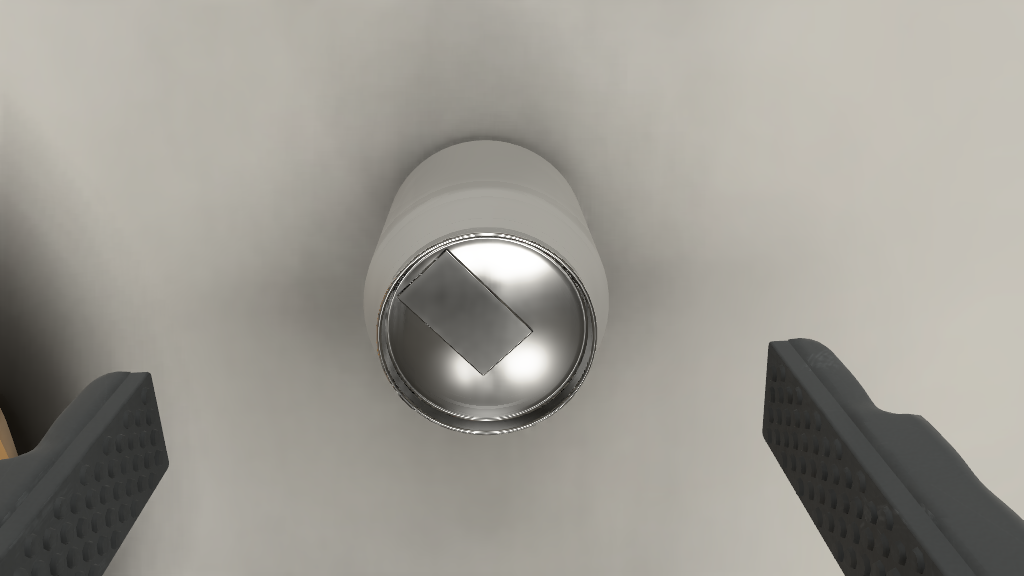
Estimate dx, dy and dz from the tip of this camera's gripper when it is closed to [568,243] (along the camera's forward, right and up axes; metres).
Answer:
(0.011, 0.020, 0.030)

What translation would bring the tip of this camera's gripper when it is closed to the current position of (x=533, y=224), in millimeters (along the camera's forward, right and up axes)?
(8, 13, 34)

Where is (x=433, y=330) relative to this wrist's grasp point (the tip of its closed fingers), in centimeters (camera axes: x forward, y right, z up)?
(0.9, -0.7, 1.3)

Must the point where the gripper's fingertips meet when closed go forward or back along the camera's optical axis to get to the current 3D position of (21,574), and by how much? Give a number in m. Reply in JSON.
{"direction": "back", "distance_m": 0.051}

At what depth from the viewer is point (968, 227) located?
0.248m

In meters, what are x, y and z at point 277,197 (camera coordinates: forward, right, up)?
(0.239, -0.064, 0.025)

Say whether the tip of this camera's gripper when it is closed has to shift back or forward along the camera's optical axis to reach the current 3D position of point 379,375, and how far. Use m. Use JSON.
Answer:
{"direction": "forward", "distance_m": 0.096}

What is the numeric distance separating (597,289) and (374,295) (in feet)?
0.147

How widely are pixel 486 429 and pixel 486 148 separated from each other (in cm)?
7.1

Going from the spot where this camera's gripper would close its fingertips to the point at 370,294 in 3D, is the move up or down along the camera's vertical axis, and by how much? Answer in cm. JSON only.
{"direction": "up", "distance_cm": 2.0}

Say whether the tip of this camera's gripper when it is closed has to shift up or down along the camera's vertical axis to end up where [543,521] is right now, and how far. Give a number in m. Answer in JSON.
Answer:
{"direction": "down", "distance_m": 0.053}

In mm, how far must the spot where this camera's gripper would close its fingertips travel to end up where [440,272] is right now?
25

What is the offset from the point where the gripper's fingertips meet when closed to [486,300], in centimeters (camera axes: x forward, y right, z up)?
(0.7, 0.4, 1.9)

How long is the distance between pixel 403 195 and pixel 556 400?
61 millimetres

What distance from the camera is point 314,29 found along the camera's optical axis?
0.735 feet

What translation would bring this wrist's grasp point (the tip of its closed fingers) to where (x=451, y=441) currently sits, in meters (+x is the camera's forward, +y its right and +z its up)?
(0.105, -0.010, -0.025)

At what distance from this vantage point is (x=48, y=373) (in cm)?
25.5

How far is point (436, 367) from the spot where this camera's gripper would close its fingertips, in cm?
1.6

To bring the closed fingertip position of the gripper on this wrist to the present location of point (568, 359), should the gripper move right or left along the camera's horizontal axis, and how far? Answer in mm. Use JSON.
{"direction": "right", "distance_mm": 20}

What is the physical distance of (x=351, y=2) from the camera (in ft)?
0.728
